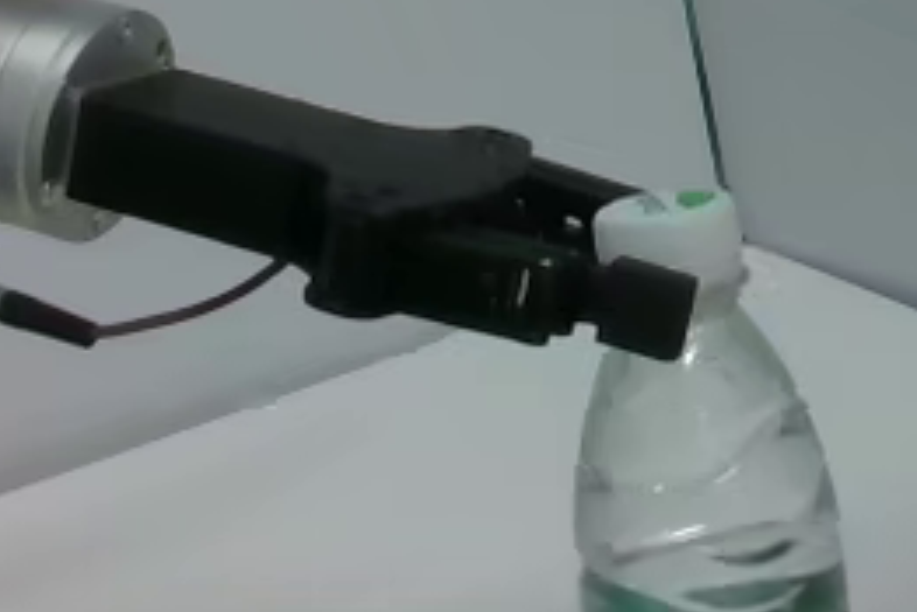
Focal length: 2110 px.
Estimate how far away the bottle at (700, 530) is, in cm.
45.9
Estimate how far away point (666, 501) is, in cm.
44.6
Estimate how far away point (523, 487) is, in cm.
81.5
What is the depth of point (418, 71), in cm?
98.3
